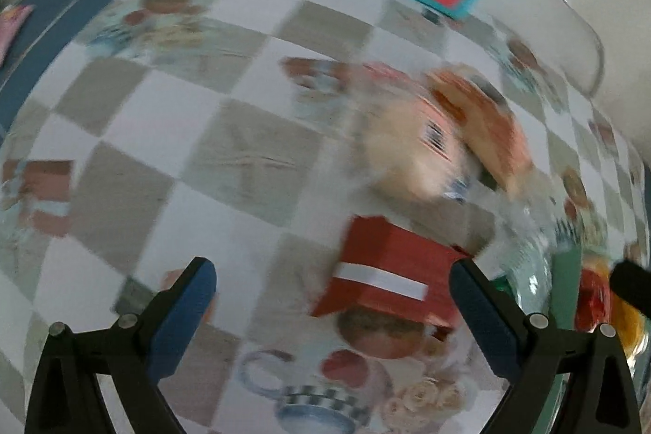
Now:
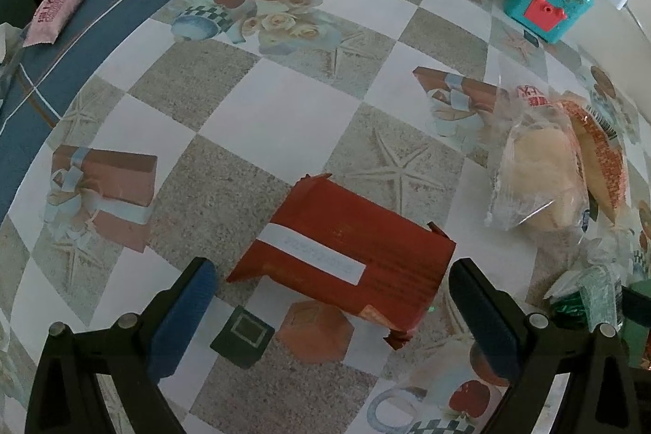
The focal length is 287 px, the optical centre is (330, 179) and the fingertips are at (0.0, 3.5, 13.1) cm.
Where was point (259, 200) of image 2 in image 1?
[141, 189]
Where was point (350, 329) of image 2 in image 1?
[216, 294]
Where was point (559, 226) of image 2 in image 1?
[420, 197]
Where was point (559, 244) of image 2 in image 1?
[431, 215]
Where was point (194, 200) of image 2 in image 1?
[98, 193]
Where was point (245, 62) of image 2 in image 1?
[139, 74]
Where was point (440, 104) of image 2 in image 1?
[305, 90]
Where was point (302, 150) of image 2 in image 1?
[174, 144]
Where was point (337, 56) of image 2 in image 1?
[213, 59]
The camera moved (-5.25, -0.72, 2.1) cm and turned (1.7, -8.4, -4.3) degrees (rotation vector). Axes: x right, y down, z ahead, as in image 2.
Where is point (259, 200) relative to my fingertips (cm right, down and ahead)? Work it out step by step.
In image 1: (141, 189)
Lens distortion: too large to triangulate
Estimated depth ≈ 12.7 cm
Right of the camera = (x − centre x) × depth / focal length = (259 − 330) × 12.7 / 287 = -3.1 cm
Down from the camera = (y − centre y) × depth / focal length = (200 − 179) × 12.7 / 287 = 0.9 cm
From the fingertips = (right, down, depth) − fingertips = (-3.1, 0.9, 12.7) − (0.0, 3.5, 13.1) = (-3.1, -2.6, -0.4) cm
Between the fingers? no
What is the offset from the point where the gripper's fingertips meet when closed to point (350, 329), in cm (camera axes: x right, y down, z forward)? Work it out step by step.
In image 1: (216, 294)
Lens distortion: too large to triangulate
Estimated depth ≈ 11.1 cm
Right of the camera ≈ 0.9 cm
Down from the camera ≈ 6.4 cm
From the fingertips = (right, down, depth) − fingertips = (0.9, 6.4, 11.1) − (0.0, 3.5, 13.1) = (0.9, 2.9, -2.0) cm
Between the fingers? no
